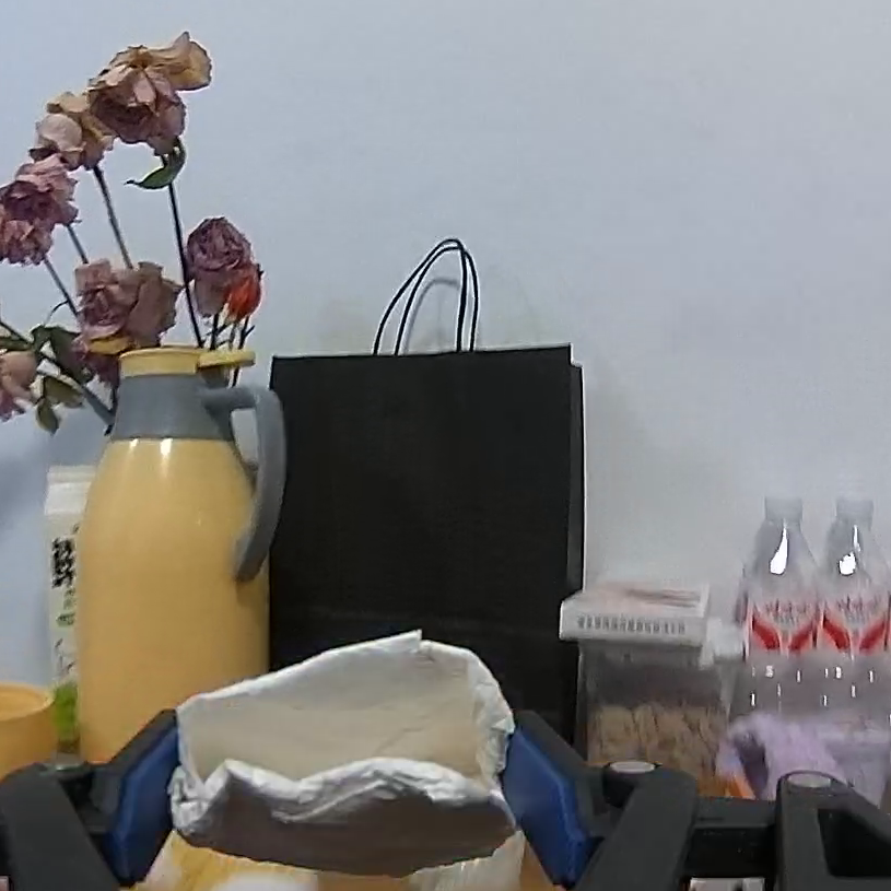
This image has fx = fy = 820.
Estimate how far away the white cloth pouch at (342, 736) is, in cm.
14.0
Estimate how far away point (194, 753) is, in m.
0.124
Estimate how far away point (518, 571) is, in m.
0.573
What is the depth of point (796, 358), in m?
0.587
